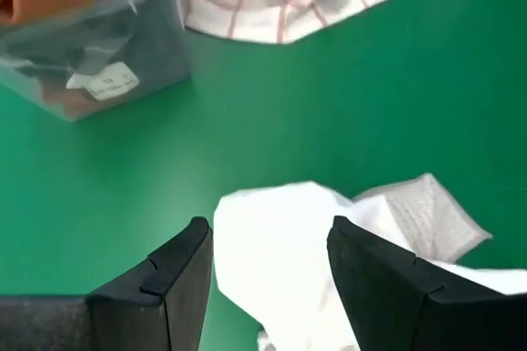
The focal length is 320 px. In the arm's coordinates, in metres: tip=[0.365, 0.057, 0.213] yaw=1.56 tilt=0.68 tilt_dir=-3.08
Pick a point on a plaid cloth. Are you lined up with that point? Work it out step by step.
Plaid cloth: at (260, 20)
Where the gripper would land if it went straight down: (266, 263)
Error right in the picture ≈ 0.002 m
Error up in the picture ≈ 0.268 m
Picture right, in the arm's axes = (cos(yaw), sin(yaw)) = (cos(1.56), sin(1.56)) = (0.011, 1.000)
Picture up, in the arm's axes = (-sin(yaw), cos(yaw)) = (-1.000, 0.011)
Move = error right × picture right + error up × picture up = 0.002 × (0.011, 1.000) + 0.268 × (-1.000, 0.011) = (-0.268, 0.005) m
New position = tip + move = (0.365, 0.057) + (-0.268, 0.005) = (0.097, 0.062) m
Length of the move = √((-0.268)² + 0.005²) = 0.268 m
Lined up (within 0.02 m)? 0.268 ≥ 0.02, so no
